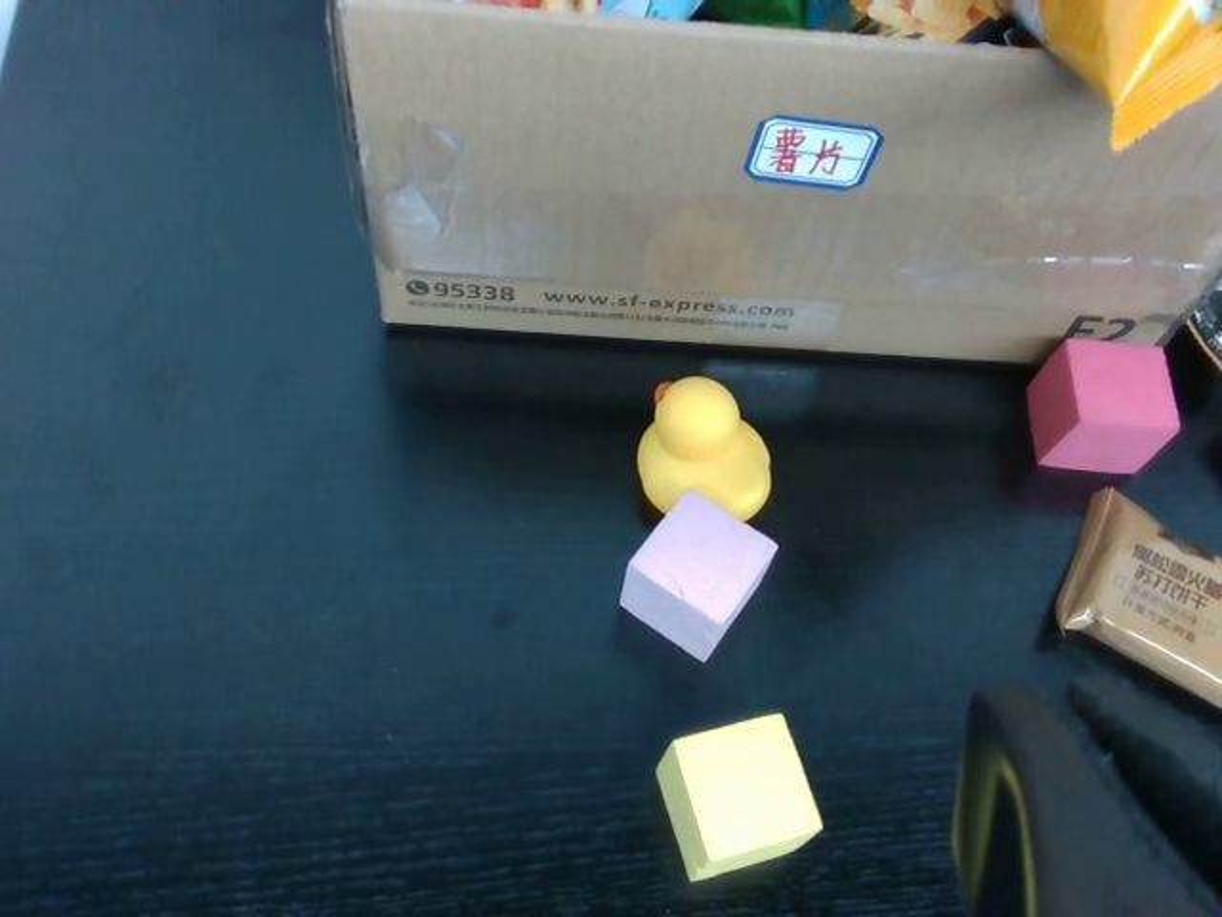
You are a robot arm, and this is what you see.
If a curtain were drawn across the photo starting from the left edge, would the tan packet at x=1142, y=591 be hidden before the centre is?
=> No.
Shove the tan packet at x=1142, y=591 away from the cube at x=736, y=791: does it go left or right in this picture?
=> Right.
